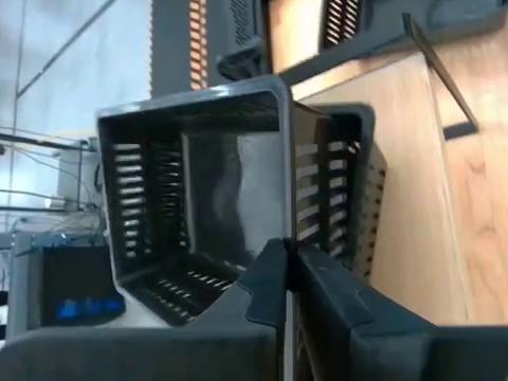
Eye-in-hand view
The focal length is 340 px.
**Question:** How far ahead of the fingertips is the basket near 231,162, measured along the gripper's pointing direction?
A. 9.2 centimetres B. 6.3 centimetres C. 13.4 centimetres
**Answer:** A. 9.2 centimetres

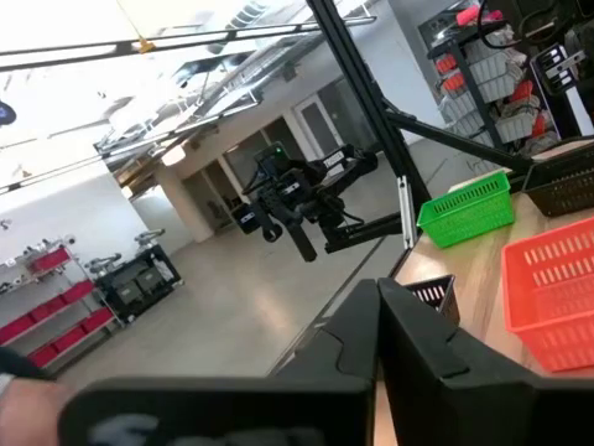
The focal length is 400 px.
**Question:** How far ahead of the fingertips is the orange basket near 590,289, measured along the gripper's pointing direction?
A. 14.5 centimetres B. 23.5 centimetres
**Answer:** B. 23.5 centimetres

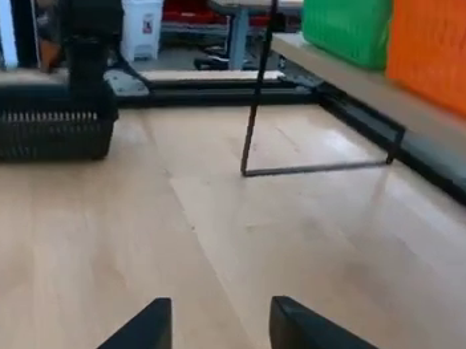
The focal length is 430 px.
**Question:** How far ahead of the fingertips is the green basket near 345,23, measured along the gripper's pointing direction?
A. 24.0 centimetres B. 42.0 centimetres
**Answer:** A. 24.0 centimetres

